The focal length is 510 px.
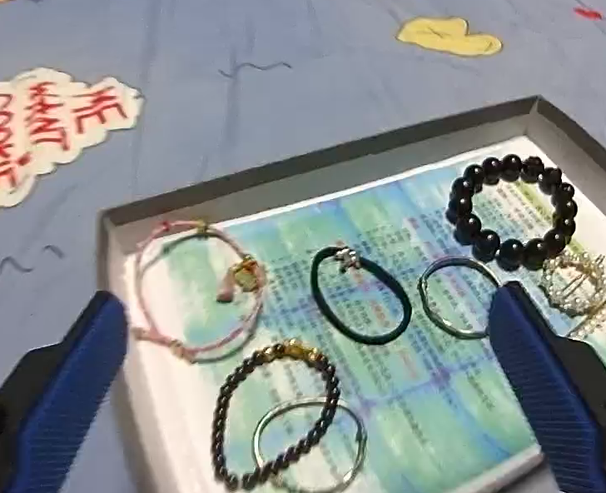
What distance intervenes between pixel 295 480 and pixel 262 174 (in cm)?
15.9

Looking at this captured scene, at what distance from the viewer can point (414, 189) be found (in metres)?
0.307

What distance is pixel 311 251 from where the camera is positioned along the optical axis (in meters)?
0.278

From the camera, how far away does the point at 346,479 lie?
0.658 ft

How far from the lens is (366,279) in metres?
0.268

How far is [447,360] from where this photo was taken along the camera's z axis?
0.237 meters

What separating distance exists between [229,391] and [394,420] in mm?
74

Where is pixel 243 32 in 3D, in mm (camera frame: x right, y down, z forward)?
(-54, -189, 426)

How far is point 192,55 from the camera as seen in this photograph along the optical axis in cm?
39.8

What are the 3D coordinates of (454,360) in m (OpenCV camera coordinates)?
(0.072, 0.057, 0.238)

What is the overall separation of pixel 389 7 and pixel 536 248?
0.316 metres

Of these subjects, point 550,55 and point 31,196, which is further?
point 550,55

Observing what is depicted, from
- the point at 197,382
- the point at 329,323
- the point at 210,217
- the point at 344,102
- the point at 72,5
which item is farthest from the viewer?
the point at 72,5

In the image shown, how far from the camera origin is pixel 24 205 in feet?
0.934

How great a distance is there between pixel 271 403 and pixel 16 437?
6.36 inches

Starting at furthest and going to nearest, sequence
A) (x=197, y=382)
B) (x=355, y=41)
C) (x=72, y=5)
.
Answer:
(x=72, y=5), (x=355, y=41), (x=197, y=382)

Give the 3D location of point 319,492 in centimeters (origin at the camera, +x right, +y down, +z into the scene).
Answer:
(0.6, 10.3, 19.7)

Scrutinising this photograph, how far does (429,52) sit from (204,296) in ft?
0.962

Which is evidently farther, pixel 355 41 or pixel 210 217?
pixel 355 41

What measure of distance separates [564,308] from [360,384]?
0.120 metres

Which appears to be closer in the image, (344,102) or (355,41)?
(344,102)

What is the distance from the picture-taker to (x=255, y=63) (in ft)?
1.283

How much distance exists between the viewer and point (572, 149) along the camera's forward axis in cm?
30.5
